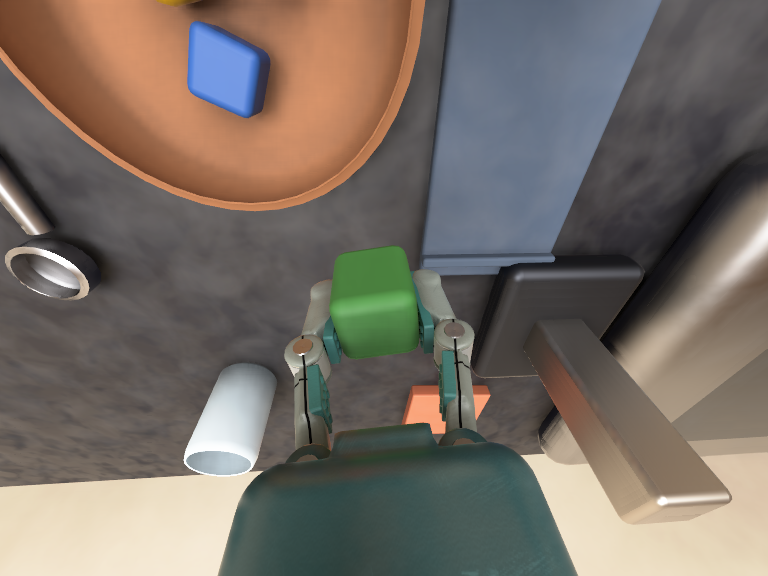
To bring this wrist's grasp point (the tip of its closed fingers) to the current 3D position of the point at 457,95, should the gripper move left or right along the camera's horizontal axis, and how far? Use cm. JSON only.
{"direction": "right", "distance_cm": 4.9}

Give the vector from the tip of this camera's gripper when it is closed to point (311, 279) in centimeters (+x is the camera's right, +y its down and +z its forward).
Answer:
(-6.7, -1.5, 15.6)

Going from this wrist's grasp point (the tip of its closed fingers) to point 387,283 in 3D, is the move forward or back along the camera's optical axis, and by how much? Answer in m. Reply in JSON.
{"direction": "back", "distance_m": 0.027}

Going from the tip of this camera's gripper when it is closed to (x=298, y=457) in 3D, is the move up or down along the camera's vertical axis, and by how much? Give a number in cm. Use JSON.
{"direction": "down", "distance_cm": 3.3}

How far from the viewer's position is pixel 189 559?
2.038 feet

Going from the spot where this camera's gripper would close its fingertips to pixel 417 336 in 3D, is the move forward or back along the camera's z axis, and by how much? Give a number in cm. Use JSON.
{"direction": "back", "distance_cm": 1.9}

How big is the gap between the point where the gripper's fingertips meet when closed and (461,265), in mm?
152

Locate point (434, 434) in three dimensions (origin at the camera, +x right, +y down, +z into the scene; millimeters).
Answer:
(87, 253, 493)

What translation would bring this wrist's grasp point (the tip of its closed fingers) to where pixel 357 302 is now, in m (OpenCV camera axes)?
(-0.006, -0.002, -0.031)

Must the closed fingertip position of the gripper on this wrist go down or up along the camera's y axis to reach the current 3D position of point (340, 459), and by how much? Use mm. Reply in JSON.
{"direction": "down", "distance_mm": 27}

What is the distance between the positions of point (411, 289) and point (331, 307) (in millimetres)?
26

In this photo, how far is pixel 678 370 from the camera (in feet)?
0.97

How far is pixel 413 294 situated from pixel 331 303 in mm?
26

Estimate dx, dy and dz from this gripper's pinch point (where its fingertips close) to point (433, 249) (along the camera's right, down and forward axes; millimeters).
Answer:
(46, -40, 129)

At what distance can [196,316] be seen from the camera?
0.29 m

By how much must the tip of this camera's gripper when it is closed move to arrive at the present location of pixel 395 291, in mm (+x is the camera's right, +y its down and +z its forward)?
(6, -6, -30)

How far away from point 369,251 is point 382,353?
0.127 feet

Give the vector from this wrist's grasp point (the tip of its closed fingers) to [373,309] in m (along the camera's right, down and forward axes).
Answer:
(-0.001, 0.000, -0.031)

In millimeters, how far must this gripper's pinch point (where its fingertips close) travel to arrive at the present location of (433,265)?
140

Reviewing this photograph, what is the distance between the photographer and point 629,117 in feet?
0.67
